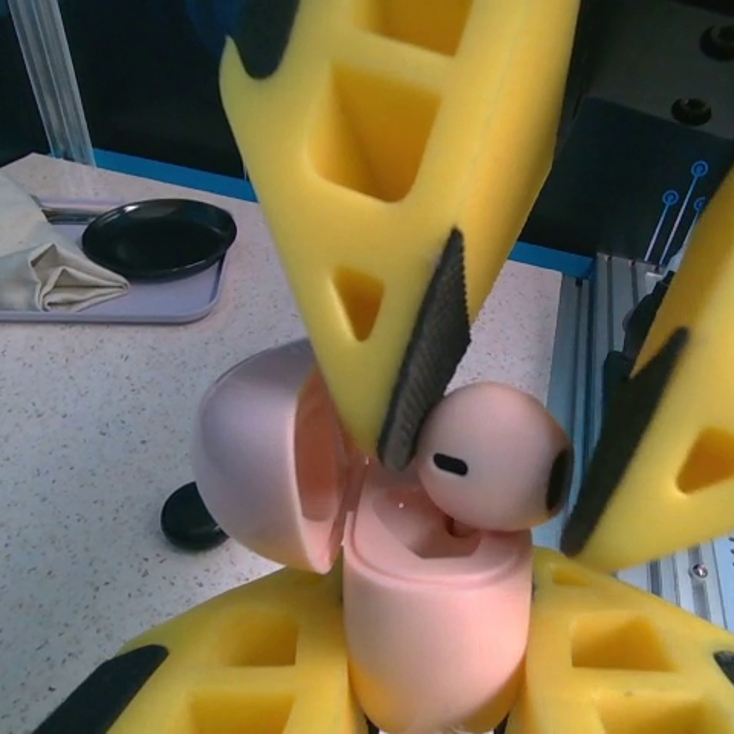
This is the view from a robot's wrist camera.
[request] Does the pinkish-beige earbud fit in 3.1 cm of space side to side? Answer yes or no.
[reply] Yes.
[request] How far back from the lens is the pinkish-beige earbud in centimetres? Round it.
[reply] About 6 cm.
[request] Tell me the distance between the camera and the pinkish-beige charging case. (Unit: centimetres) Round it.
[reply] About 5 cm.
